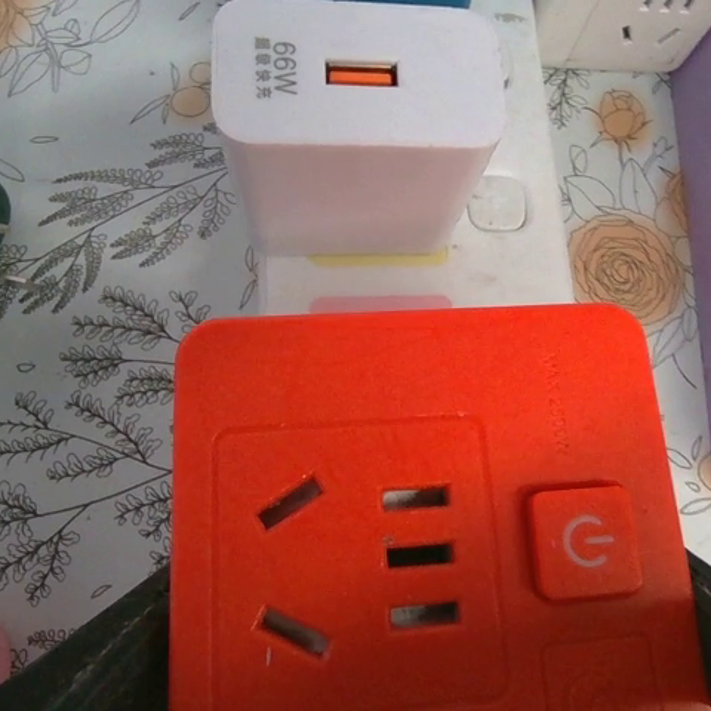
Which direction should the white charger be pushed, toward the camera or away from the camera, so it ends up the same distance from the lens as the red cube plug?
Toward the camera.

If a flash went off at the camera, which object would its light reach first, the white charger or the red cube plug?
The red cube plug.

